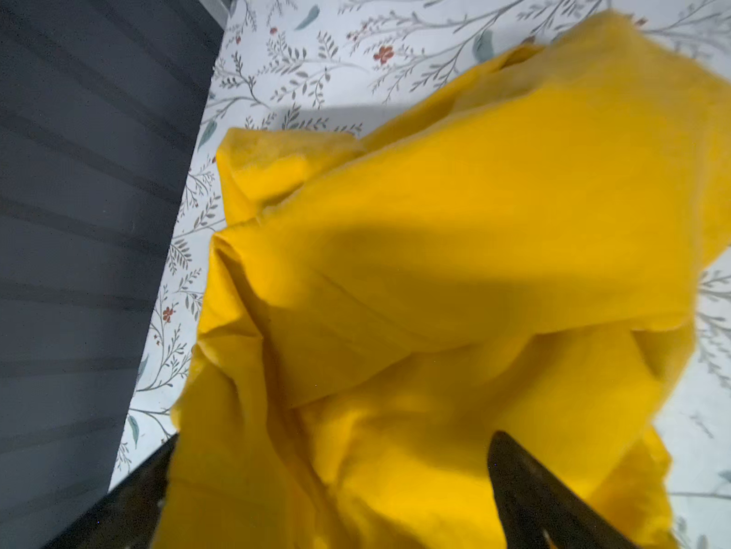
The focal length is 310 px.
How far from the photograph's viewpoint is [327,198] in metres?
0.110

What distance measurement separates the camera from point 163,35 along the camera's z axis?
0.291 meters

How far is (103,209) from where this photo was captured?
0.851 feet

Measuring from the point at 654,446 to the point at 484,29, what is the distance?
23.3 cm

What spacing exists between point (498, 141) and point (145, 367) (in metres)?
0.319

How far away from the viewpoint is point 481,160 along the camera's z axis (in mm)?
97

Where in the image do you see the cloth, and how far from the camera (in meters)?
(445, 238), 0.106 meters

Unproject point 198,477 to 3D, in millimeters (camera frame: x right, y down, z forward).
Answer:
(-46, 52, 80)

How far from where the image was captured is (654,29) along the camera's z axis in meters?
0.180

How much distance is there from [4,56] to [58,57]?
3.3cm

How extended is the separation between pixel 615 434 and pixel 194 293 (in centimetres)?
28.1

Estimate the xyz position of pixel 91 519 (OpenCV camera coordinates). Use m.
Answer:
(-0.057, 0.048, 0.059)

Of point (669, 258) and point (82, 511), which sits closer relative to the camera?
point (669, 258)

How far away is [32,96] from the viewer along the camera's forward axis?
20.7 cm

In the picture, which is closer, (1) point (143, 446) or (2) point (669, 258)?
(2) point (669, 258)

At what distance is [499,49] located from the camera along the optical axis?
8.12 inches

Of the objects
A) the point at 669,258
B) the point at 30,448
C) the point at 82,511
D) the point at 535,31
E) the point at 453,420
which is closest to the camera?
the point at 669,258

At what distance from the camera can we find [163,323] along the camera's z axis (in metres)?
0.267
